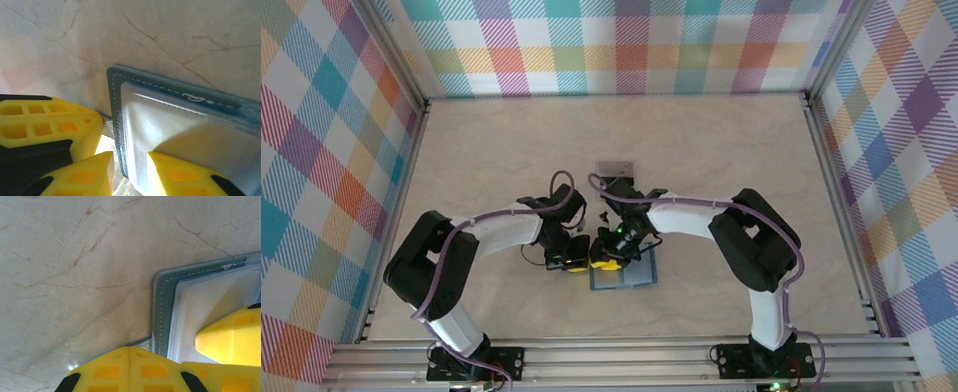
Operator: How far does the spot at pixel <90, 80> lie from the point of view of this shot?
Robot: 10.0 cm
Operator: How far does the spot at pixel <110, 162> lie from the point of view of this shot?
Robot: 8.0 cm
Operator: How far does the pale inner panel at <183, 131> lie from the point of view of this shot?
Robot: 6.7 cm
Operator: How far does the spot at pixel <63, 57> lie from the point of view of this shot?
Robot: 10.4 cm
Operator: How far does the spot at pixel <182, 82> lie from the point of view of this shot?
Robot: 6.3 cm
